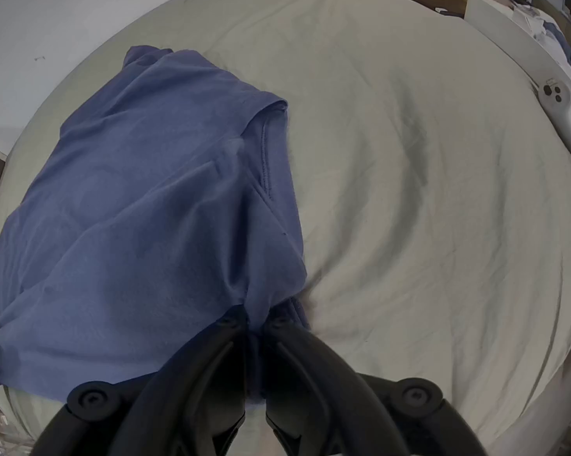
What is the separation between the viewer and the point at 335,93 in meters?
0.149

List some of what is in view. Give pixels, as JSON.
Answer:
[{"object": "shirt", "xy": [141, 219]}, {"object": "white controller", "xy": [563, 120]}]

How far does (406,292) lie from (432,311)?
0.069ft

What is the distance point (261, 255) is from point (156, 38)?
0.447 m

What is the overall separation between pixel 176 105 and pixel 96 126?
0.376 ft

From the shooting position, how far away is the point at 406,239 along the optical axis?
0.114 m

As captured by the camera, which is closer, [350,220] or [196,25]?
[350,220]

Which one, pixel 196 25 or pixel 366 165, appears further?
pixel 196 25

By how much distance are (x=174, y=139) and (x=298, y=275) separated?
146 millimetres

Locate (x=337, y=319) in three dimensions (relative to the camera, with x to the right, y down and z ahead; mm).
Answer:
(28, 47, 108)

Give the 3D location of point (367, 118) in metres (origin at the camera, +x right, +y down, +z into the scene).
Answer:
(0.060, -0.075, 0.139)

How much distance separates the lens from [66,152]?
0.172 metres

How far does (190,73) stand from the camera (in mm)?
169

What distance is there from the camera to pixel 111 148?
167 millimetres

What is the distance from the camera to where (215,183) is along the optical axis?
0.130 meters

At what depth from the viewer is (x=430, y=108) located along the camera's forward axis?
136 mm

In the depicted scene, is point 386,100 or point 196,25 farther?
point 196,25

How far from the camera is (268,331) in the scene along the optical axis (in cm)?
8.0
